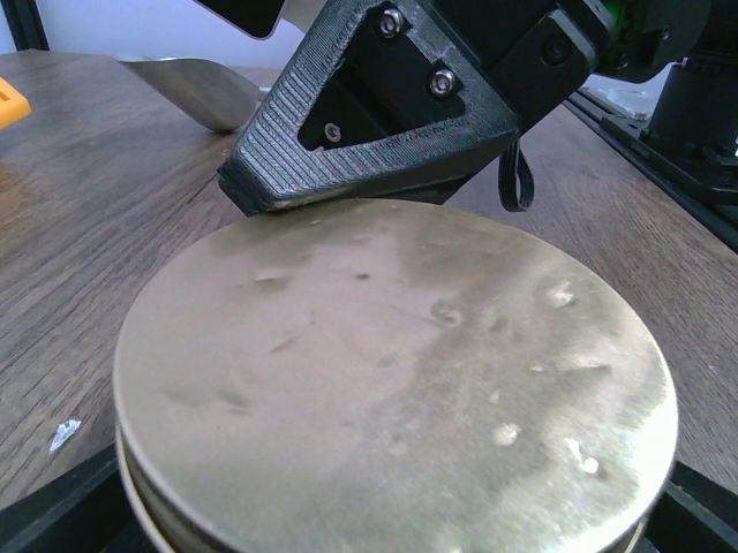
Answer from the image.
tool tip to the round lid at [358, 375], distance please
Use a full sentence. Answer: The distance separating the round lid at [358, 375] from the fingertips is 3.9 cm.
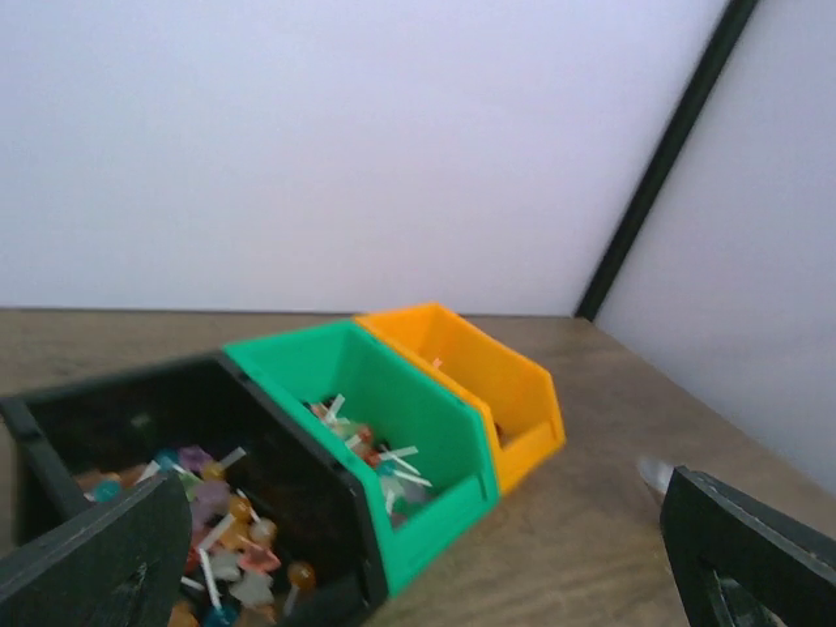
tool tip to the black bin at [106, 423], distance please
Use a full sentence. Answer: The distance separating the black bin at [106, 423] from the fingertips is 26.9 cm.
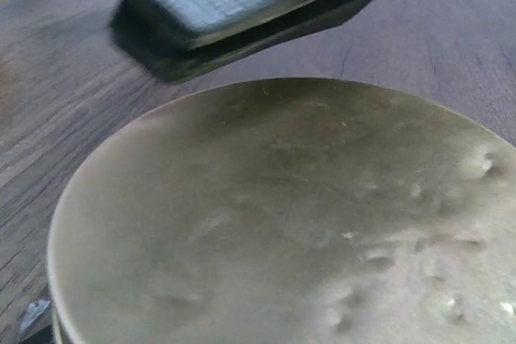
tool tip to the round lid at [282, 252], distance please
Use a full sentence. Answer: The distance separating the round lid at [282, 252] from the fingertips is 3.4 cm.
